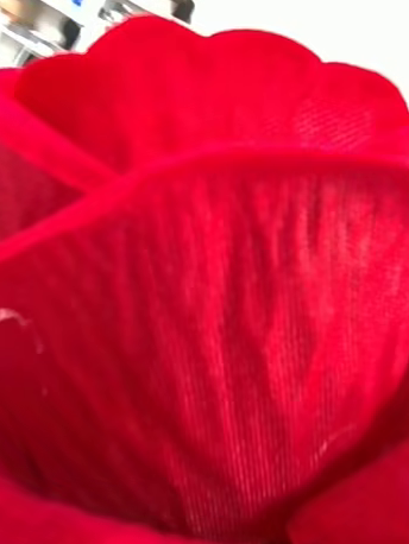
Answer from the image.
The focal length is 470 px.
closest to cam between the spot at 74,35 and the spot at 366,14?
the spot at 74,35

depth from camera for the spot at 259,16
542 centimetres

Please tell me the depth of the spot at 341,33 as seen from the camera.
507 centimetres

